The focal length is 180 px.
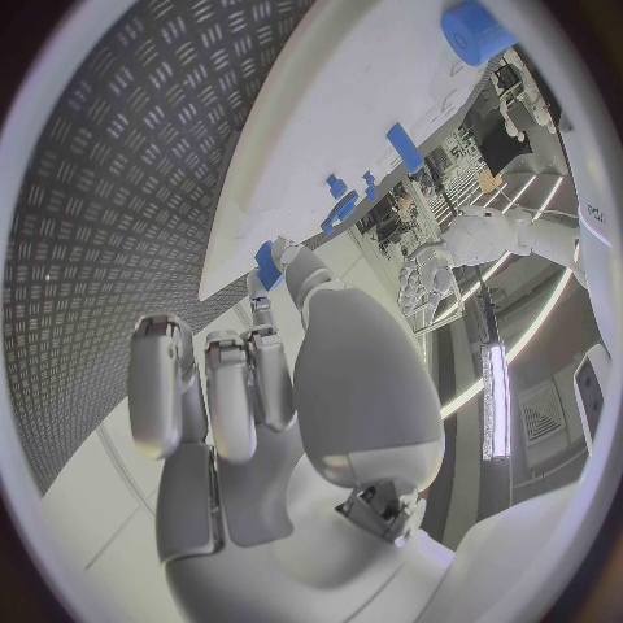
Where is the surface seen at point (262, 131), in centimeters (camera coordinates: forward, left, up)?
(6.0, 1.9, 6.4)

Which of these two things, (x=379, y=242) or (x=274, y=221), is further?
(x=379, y=242)

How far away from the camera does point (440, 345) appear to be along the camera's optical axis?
244.9cm

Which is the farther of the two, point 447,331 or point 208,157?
point 447,331

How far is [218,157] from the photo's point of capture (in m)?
0.067

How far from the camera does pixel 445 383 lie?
6.721ft

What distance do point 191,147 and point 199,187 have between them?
2.2cm

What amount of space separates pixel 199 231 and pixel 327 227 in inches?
9.53

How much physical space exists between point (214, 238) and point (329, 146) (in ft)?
0.296

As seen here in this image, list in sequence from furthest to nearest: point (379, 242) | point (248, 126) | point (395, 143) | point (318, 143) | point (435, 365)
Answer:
point (435, 365)
point (379, 242)
point (395, 143)
point (318, 143)
point (248, 126)

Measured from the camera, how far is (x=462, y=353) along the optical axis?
2012 millimetres

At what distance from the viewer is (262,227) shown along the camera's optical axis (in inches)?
5.92

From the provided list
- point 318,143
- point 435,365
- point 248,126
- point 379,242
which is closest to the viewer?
point 248,126

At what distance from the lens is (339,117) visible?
0.070m

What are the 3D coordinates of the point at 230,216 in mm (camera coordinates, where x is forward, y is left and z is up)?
(101, 48, 50)

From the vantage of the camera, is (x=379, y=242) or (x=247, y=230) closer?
(x=247, y=230)

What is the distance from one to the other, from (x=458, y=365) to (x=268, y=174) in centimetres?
307.5

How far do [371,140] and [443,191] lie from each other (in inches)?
33.10

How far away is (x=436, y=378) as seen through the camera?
2195 mm

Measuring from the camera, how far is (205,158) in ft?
0.204

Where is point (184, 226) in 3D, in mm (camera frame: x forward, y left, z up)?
(85, 71, 41)

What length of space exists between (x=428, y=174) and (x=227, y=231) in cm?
95.7

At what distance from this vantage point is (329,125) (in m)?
0.072
